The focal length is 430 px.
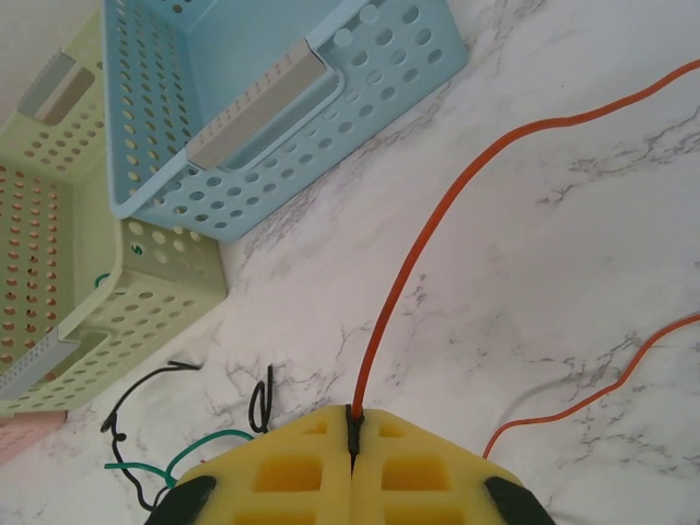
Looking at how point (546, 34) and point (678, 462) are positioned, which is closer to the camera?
point (678, 462)

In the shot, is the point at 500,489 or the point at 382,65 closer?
the point at 500,489

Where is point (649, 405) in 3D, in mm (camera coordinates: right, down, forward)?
(107, 50, 154)

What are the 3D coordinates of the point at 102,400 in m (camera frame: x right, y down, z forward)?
(-0.204, 0.111, 0.352)

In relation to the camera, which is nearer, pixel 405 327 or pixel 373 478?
pixel 373 478

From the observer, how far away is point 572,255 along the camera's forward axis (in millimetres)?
181

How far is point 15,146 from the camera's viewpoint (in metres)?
0.435

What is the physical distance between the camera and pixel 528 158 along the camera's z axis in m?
0.203

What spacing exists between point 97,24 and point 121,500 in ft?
1.266

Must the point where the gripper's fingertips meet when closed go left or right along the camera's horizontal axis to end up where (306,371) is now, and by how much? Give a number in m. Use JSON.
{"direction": "left", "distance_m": 0.025}

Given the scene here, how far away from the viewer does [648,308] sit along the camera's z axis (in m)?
0.161

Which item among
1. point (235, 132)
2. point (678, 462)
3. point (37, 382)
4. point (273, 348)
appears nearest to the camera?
point (678, 462)

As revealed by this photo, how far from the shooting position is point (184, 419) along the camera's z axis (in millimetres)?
290

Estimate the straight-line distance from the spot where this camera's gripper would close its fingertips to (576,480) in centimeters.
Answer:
11.6

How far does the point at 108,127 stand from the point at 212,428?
20.1 centimetres

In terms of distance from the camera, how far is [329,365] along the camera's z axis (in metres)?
0.235

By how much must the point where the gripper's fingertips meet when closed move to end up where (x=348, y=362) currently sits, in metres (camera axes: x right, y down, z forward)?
(-0.001, 0.016, 0.136)

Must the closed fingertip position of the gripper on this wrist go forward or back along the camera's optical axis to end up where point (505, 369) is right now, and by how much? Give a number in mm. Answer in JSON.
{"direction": "forward", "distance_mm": 91}

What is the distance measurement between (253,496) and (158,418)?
0.286m

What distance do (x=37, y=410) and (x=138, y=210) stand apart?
8.54 inches

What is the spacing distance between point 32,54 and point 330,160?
0.369 meters

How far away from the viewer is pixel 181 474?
10.95 inches

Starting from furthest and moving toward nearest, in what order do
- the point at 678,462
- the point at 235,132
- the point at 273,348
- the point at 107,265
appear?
the point at 107,265
the point at 273,348
the point at 235,132
the point at 678,462

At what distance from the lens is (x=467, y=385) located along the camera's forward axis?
19.1cm

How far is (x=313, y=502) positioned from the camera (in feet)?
0.191

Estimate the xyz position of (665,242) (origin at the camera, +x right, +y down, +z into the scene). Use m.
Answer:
(0.121, -0.009, 0.164)
